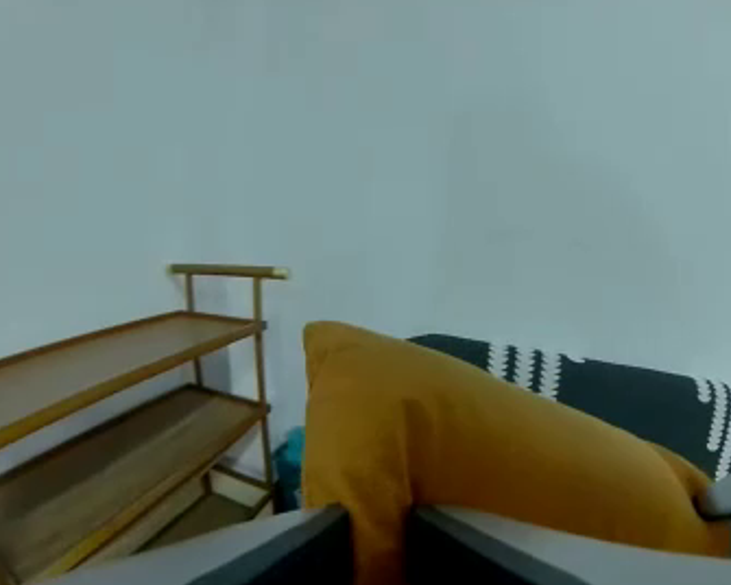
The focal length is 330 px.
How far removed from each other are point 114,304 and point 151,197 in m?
0.276

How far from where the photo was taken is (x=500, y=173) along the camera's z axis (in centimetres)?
74.6

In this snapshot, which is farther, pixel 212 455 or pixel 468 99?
pixel 468 99

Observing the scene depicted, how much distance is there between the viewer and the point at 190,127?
0.844m

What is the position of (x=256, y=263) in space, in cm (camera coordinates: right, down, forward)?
(-31.1, -8.9, 93.4)

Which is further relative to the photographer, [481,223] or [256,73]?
[256,73]

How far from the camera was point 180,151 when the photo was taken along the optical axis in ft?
2.695

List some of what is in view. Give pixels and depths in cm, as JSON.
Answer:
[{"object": "wooden shelf", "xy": [88, 431], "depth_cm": 58.1}]

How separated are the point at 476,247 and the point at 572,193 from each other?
0.884 ft

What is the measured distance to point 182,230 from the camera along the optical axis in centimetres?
86.8

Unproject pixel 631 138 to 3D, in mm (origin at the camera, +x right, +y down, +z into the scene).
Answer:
(632, -405, 648)

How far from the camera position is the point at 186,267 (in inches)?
31.99

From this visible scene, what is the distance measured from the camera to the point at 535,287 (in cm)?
74.5

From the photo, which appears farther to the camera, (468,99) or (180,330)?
(468,99)

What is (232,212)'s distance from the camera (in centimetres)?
93.5

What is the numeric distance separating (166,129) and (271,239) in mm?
401

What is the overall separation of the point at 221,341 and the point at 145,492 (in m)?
0.314

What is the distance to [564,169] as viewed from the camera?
704 mm
